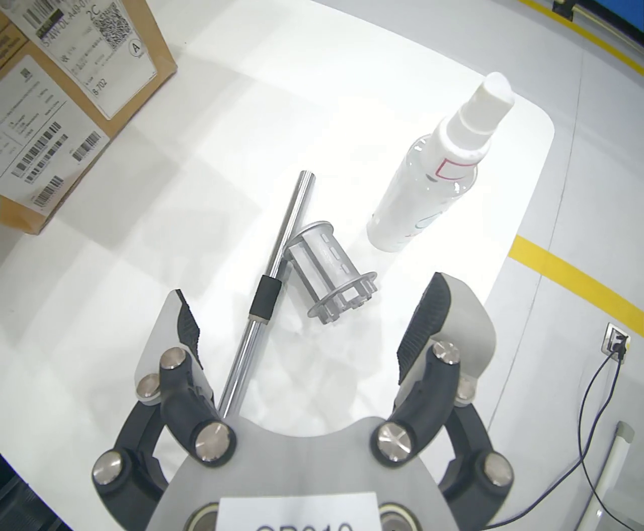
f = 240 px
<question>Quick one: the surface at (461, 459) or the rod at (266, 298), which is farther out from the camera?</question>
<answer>rod at (266, 298)</answer>
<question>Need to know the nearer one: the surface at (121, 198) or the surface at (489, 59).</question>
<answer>surface at (121, 198)</answer>
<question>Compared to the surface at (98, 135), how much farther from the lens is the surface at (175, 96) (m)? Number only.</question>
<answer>0.039</answer>
